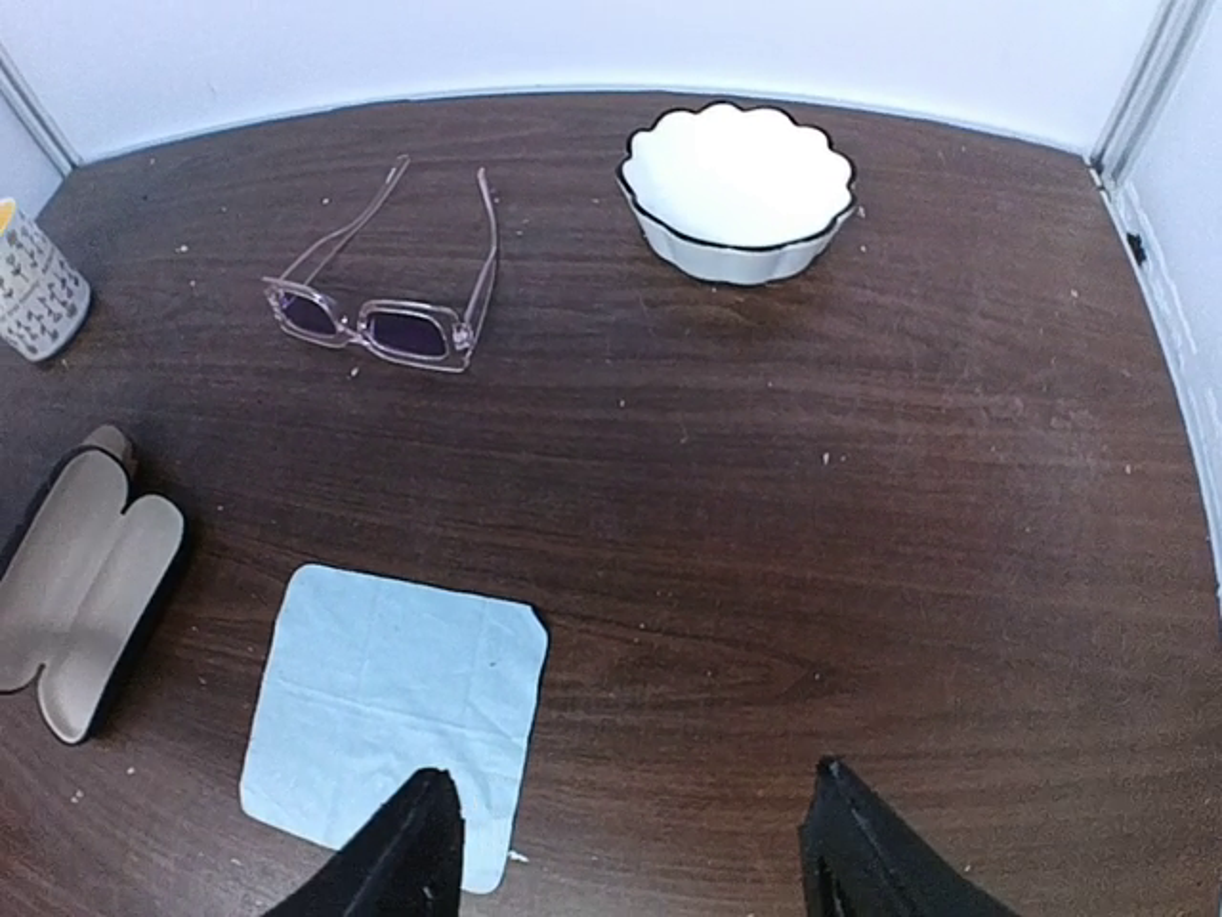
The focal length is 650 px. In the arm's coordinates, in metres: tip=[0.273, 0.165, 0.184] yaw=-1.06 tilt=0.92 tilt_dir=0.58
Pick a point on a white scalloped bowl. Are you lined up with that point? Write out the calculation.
White scalloped bowl: at (739, 195)
Going straight down, the gripper lands at: (674, 787)
Gap right in the image ≈ 0.060 m
Gap up in the image ≈ 0.333 m
Image right, in the arm's axes = (cos(yaw), sin(yaw)) = (cos(-1.06), sin(-1.06)) = (0.489, -0.872)
Image up, in the arm's axes = (-sin(yaw), cos(yaw)) = (0.872, 0.489)
Move = gap right × image right + gap up × image up = 0.060 × (0.489, -0.872) + 0.333 × (0.872, 0.489) = (0.320, 0.111) m
New position = tip + move = (0.273, 0.165) + (0.320, 0.111) = (0.593, 0.276) m
Distance to move = √(0.320² + 0.111²) = 0.339 m
Lined up (within 0.02 m)? 0.339 ≥ 0.02, so no
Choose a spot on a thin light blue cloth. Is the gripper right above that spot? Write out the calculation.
Thin light blue cloth: at (392, 679)
Going straight down, the gripper lands at: (674, 787)
Gap right in the image ≈ -0.127 m
Gap up in the image ≈ 0.047 m
Image right, in the arm's axes = (cos(yaw), sin(yaw)) = (cos(-1.06), sin(-1.06)) = (0.489, -0.872)
Image up, in the arm's axes = (-sin(yaw), cos(yaw)) = (0.872, 0.489)
Move = gap right × image right + gap up × image up = -0.127 × (0.489, -0.872) + 0.047 × (0.872, 0.489) = (-0.021, 0.134) m
New position = tip + move = (0.273, 0.165) + (-0.021, 0.134) = (0.252, 0.299) m
Distance to move = √((-0.021)² + 0.134²) = 0.136 m
Lined up (within 0.02 m)? 0.136 ≥ 0.02, so no
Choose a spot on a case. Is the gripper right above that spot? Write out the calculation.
Case: at (90, 558)
Going straight down, the gripper lands at: (674, 787)
Gap right in the image ≈ -0.328 m
Gap up in the image ≈ 0.092 m
Image right, in the arm's axes = (cos(yaw), sin(yaw)) = (cos(-1.06), sin(-1.06)) = (0.489, -0.872)
Image up, in the arm's axes = (-sin(yaw), cos(yaw)) = (0.872, 0.489)
Move = gap right × image right + gap up × image up = -0.328 × (0.489, -0.872) + 0.092 × (0.872, 0.489) = (-0.080, 0.331) m
New position = tip + move = (0.273, 0.165) + (-0.080, 0.331) = (0.193, 0.496) m
Distance to move = √((-0.080)² + 0.331²) = 0.341 m
Lined up (within 0.02 m)? 0.341 ≥ 0.02, so no
